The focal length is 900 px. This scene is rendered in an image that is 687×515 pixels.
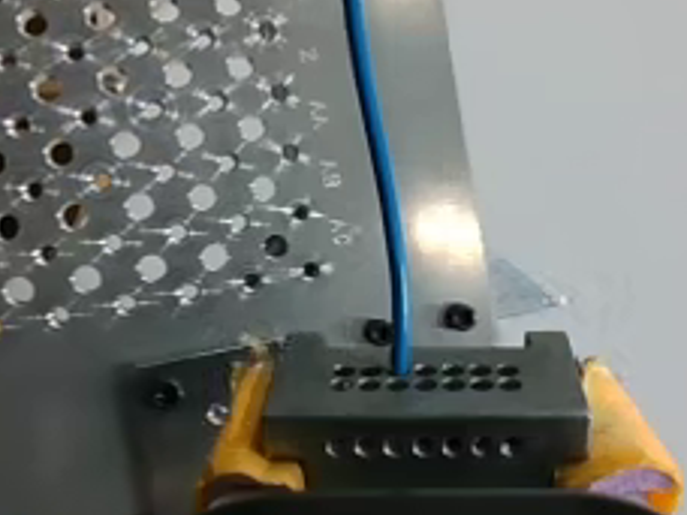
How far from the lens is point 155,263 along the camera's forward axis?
297mm

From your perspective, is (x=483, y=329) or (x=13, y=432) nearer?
(x=13, y=432)

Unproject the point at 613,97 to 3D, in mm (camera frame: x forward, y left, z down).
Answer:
(335, -101, -60)

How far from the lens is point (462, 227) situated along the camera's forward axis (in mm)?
315

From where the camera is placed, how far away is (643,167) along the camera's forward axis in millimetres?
339

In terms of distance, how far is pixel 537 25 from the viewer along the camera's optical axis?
0.328 meters

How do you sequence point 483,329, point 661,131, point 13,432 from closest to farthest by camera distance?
1. point 13,432
2. point 483,329
3. point 661,131

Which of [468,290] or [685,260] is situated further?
[685,260]

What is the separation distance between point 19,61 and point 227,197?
74mm

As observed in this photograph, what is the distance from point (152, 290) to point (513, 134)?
141 millimetres

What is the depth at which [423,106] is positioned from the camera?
12.26 inches

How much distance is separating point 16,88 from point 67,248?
51 millimetres

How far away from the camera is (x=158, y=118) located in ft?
0.971

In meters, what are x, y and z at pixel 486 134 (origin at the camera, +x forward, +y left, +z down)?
(0.331, -0.053, -0.045)

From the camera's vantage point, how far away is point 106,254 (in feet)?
0.965

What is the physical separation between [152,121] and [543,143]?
0.140 metres

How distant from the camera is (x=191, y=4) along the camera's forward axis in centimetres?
29.6

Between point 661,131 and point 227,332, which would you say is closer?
point 227,332

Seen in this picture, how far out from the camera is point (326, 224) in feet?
1.005

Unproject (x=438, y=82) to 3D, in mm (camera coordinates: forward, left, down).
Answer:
(312, -33, -60)

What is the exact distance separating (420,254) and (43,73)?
0.133 meters

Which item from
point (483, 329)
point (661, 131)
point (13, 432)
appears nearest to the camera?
point (13, 432)

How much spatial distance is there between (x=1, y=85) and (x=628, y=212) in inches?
8.75
